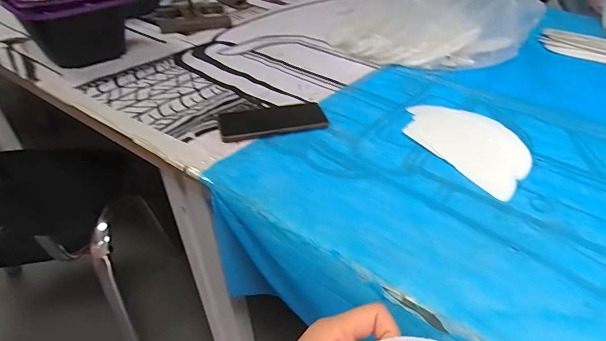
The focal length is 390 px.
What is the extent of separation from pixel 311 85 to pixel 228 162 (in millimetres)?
265

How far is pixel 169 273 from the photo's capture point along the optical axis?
1.190 m

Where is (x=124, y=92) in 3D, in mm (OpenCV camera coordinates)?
(-315, -137, 756)

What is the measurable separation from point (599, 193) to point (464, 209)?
19.0cm

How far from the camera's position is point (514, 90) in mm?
707

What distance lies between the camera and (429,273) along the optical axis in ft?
1.267

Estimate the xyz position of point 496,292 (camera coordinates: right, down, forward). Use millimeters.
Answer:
(191, 121, 365)

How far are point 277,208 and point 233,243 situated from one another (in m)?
0.115

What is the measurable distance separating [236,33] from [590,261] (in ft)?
2.893

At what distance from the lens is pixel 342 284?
403mm

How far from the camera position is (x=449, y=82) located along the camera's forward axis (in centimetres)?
75.1

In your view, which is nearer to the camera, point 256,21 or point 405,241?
point 405,241

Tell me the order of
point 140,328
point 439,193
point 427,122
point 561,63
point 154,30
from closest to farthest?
1. point 439,193
2. point 427,122
3. point 561,63
4. point 154,30
5. point 140,328

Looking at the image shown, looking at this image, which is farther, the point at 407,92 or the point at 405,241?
the point at 407,92

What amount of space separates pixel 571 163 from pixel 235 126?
0.498m

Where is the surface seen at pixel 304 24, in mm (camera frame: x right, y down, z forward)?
(9, -389, 1086)

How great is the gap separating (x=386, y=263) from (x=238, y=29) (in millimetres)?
800

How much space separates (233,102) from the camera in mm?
699

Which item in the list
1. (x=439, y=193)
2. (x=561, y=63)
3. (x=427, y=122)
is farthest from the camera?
(x=561, y=63)

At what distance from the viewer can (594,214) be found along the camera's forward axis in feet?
1.465

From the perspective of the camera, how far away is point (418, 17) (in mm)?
764

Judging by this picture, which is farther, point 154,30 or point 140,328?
point 140,328

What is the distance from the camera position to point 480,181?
1.660ft
